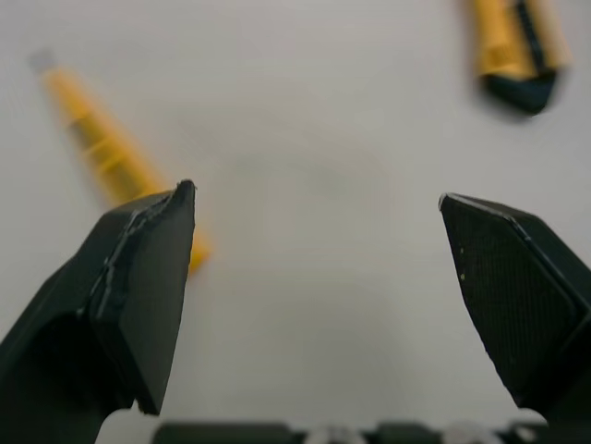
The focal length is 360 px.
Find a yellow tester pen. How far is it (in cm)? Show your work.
Pixel: (522, 48)
Edges: (478, 58), (566, 52)
Span in the image = sqrt((566 - 478)^2 + (58 - 52)^2) = 88 px
True span ≈ 3.9 cm
Depth = focal length * true span / span in the image = 360 * 3.9 / 88 = 16.0 cm
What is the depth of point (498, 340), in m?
0.073
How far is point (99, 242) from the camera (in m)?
0.063
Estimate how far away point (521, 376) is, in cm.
6.6
